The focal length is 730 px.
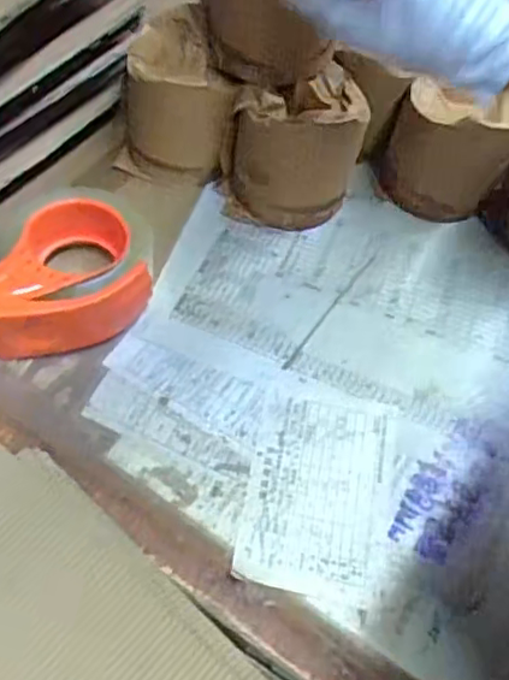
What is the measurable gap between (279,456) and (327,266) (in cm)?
18.5

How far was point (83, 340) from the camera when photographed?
0.560m

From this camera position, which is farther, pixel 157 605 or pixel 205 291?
pixel 205 291

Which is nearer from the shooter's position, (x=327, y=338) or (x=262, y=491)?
(x=262, y=491)

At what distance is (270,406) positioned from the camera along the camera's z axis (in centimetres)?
54.6

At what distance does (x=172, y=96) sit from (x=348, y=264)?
204mm

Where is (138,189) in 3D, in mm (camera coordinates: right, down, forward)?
(-111, -144, 689)

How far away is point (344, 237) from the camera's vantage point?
25.74 inches

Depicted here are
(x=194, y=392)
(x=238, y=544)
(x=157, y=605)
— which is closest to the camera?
(x=157, y=605)

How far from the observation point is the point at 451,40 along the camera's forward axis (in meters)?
0.416

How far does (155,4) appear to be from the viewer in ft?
2.044

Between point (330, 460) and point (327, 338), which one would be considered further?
point (327, 338)

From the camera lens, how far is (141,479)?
0.507 metres

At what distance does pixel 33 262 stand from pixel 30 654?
0.269 m

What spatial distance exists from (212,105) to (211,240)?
4.38 inches

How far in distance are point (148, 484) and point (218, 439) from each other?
6.0 cm

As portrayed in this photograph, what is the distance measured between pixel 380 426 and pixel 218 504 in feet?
0.446

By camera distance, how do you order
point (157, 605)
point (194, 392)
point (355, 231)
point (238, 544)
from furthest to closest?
point (355, 231)
point (194, 392)
point (238, 544)
point (157, 605)

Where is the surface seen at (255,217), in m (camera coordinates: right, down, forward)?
(0.001, -0.109, 0.646)

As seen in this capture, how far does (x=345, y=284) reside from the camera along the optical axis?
0.618 m

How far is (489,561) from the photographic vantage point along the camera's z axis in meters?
0.496

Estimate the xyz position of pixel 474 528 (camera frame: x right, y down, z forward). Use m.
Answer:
(0.151, 0.130, 0.509)

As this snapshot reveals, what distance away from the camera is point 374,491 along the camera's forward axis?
51.9 centimetres
